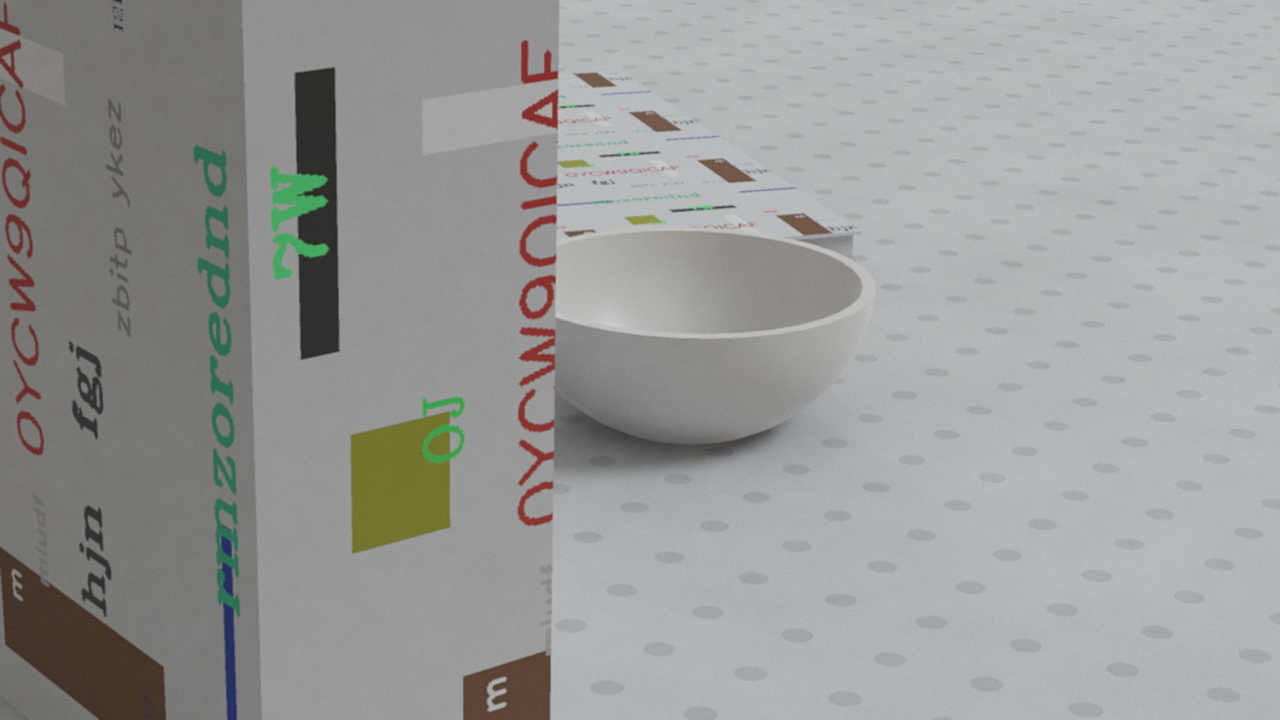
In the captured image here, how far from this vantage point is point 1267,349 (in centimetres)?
67.3

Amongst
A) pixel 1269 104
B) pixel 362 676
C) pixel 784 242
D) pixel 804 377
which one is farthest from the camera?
pixel 1269 104

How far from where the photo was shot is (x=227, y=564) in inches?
15.28

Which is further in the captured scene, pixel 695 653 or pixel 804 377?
pixel 804 377

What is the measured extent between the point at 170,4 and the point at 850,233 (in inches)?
15.05

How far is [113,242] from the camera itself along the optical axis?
0.398 meters

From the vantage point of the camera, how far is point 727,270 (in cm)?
64.3

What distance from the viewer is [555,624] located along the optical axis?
0.504m

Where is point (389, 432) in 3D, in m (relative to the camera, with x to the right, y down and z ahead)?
(-0.038, 0.011, 0.389)

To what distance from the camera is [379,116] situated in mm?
372

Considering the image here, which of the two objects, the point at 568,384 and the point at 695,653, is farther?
the point at 568,384

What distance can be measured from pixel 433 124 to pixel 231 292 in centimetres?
3.8

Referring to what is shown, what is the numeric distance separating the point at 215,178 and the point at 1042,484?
0.869ft

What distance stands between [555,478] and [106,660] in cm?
16.5

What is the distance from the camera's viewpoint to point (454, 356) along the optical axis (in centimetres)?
39.3

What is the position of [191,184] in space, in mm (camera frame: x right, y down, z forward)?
(-65, -25, 374)

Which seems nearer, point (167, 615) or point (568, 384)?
point (167, 615)

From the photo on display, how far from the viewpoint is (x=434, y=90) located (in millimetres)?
377

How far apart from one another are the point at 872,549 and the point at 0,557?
0.183 m

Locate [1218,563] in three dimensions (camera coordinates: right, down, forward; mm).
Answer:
(120, 42, 540)

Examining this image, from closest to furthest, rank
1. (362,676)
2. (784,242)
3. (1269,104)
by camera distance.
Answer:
1. (362,676)
2. (784,242)
3. (1269,104)

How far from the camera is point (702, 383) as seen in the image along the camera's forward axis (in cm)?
57.0

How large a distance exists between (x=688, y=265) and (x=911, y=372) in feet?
0.204
